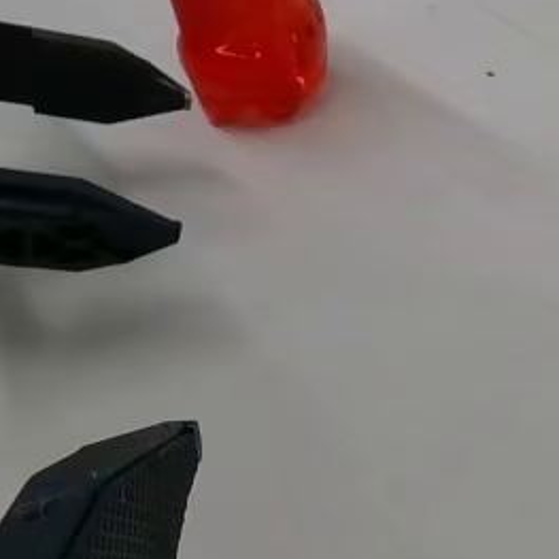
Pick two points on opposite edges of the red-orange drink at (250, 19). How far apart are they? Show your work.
True span ≈ 5.6 cm
Edges: (180, 27), (322, 11)
Apparent span = sqrt((322 - 180)^2 + (27 - 11)^2) = 143 px
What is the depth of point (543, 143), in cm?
33.1
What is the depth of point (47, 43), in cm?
27.5
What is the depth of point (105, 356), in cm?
26.0
